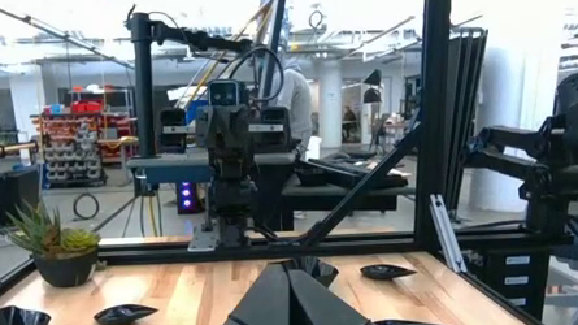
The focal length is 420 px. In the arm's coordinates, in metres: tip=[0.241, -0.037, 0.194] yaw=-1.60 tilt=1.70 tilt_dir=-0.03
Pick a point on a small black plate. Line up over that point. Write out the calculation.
Small black plate: at (121, 315)
Going straight down, the gripper lands: below the picture
Offset right in the picture: about -0.164 m
Offset up in the picture: about 0.329 m
Picture right, in the arm's axes = (cos(yaw), sin(yaw)) = (cos(-1.60), sin(-1.60)) = (-0.029, -1.000)
Picture up, in the arm's axes = (-sin(yaw), cos(yaw)) = (1.000, -0.029)
Move = offset right * picture right + offset up * picture up = -0.164 * (-0.029, -1.000) + 0.329 * (1.000, -0.029) = (0.334, 0.154) m
Target = tip + move = (0.241, -0.037) + (0.334, 0.154) = (0.575, 0.117) m
Distance to move = sqrt(0.334^2 + 0.154^2) = 0.368 m
Lined up already (within 0.02 m)? 0.368 >= 0.02, so no
